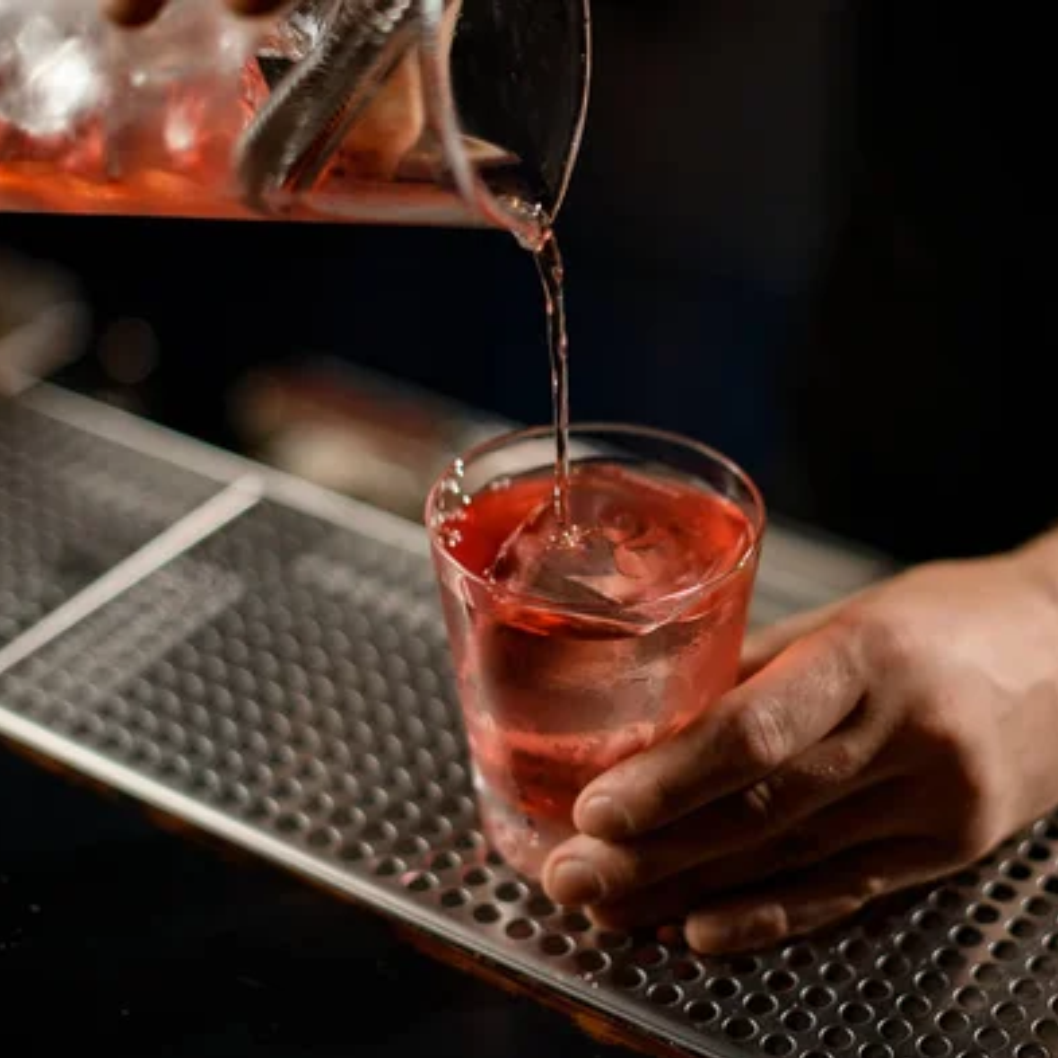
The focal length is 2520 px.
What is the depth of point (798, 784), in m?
0.612
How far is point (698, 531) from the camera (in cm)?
64.1
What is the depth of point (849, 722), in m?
0.618
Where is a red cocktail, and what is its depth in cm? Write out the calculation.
Position in the image: (585, 609)
Endpoints: (504, 857), (650, 432)
Apparent size = √((650 - 504)² + (857 - 432)²) = 449 px
True size ≈ 11.0 cm
Distance from the camera = focal length · true size / apparent size = 2520 · 11.0 / 449 = 61.7 cm
